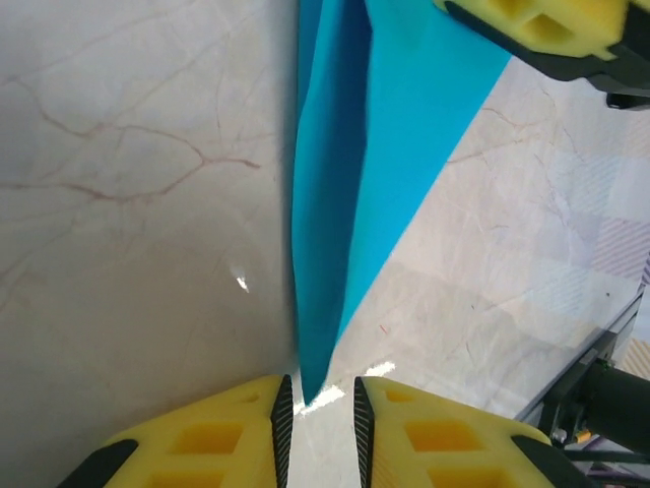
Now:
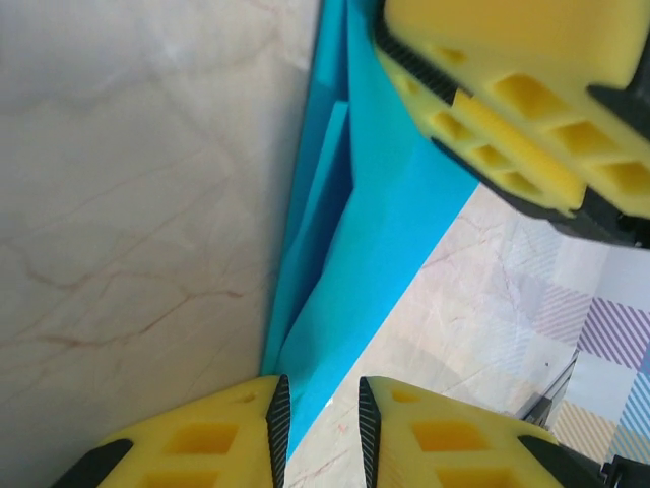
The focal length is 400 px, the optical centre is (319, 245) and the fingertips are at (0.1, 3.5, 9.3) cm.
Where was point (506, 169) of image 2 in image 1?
[529, 14]
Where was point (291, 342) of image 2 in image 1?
[317, 234]
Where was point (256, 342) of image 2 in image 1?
[278, 222]
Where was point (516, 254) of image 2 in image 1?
[560, 161]
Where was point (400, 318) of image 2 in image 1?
[433, 216]
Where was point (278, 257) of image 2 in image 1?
[293, 128]
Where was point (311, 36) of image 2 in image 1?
out of view
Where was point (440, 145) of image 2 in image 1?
[455, 10]
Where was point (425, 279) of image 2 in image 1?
[456, 175]
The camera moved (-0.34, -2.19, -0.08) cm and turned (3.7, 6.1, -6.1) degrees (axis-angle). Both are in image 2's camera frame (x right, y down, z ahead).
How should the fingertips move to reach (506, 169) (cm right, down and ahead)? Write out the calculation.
Match in image 1: (529, 14)
Lens distortion: small
Corrected for the turn = (529, 14) rotated by (-3.7, -6.1, 6.1) degrees = (492, 77)
Disparity in y = 77 - 169 = -92 px
Pixels from centre = 77 - 245 = -168 px
Depth = (focal length * move down - pixels from centre * move ahead) / disparity = (400 * (-2.19) - (-168) * (-0.08)) / (-92) = (-876 - 13.44) / (-92) = -889.44 / (-92) = 9.7 cm
Right of the camera = (x - centre x) * depth / focal length = (506 - 319) * 9.7 / 400 = 4.5 cm
Down from the camera = (y - centre y) * depth / focal length = (169 - 245) * 9.7 / 400 = -1.8 cm
From the fingertips = (right, down, depth) - fingertips = (4.5, -1.8, 9.7) - (0.1, 3.5, 9.3) = (4.4, -5.3, 0.4) cm
Between the fingers? no
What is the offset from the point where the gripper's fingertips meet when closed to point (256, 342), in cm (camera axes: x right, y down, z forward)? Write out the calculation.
Match in image 1: (278, 222)
Lens distortion: small
Corrected for the turn = (278, 222) rotated by (-3.7, -6.1, 6.1) degrees = (236, 241)
Disparity in y = 241 - 342 = -101 px
Pixels from centre = 241 - 245 = -4 px
Depth = (focal length * move down - pixels from centre * move ahead) / disparity = (400 * (-2.19) - (-4) * (-0.08)) / (-101) = (-876 - 0.32) / (-101) = -876.32 / (-101) = 8.7 cm
Right of the camera = (x - centre x) * depth / focal length = (256 - 319) * 8.7 / 400 = -1.4 cm
Down from the camera = (y - centre y) * depth / focal length = (342 - 245) * 8.7 / 400 = 2.1 cm
From the fingertips = (right, down, depth) - fingertips = (-1.4, 2.1, 8.7) - (0.1, 3.5, 9.3) = (-1.5, -1.4, -0.6) cm
Between the fingers? maybe
